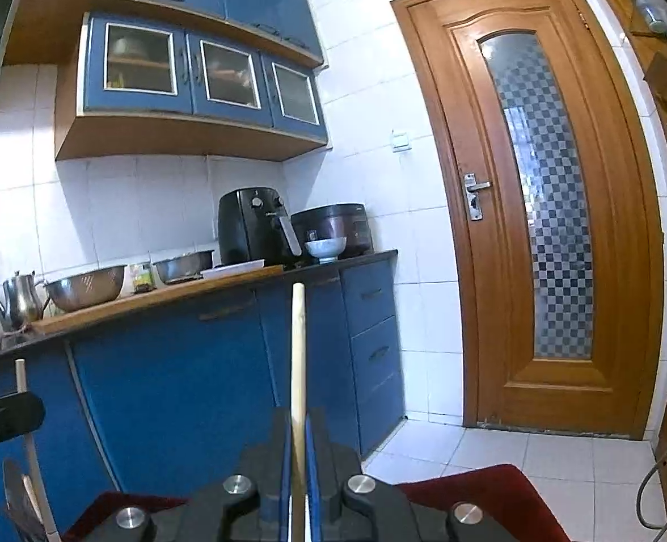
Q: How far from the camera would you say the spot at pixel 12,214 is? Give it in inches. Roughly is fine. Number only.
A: 28
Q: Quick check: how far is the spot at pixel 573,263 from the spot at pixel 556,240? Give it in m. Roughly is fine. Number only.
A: 0.11
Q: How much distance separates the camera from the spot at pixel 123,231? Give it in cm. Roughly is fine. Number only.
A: 104
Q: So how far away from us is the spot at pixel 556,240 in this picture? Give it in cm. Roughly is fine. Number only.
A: 111
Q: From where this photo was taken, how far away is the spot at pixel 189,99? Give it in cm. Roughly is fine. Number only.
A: 95
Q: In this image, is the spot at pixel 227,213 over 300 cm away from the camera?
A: No.
